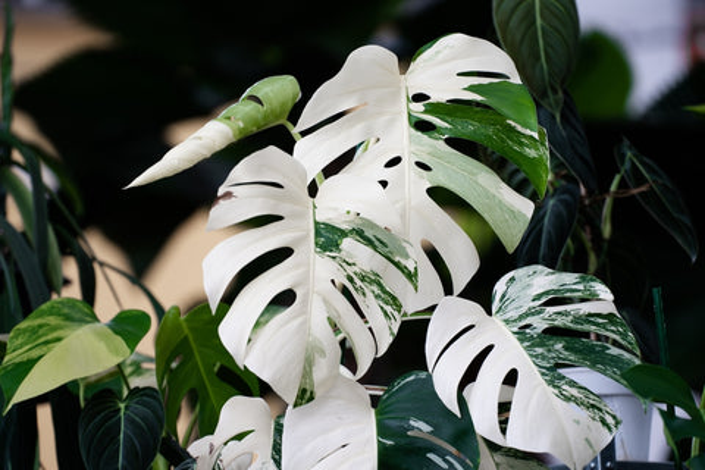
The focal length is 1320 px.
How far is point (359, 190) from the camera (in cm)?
125.7
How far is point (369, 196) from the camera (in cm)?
124.4
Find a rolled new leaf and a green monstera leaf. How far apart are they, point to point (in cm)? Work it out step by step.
Rolled new leaf: pixel (229, 127), depth ≈ 127.5 cm
Green monstera leaf: pixel (432, 140), depth ≈ 135.6 cm
Difference in the image plane ≈ 20.0 cm
Depth difference = 135.6 - 127.5 = 8.1 cm
Distance = √(difference in the image plane² + depth difference²) = √(20.0² + 8.1²) = 21.6 cm
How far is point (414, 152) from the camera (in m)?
1.35
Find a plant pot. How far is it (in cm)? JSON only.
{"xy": [630, 414], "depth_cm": 153.2}
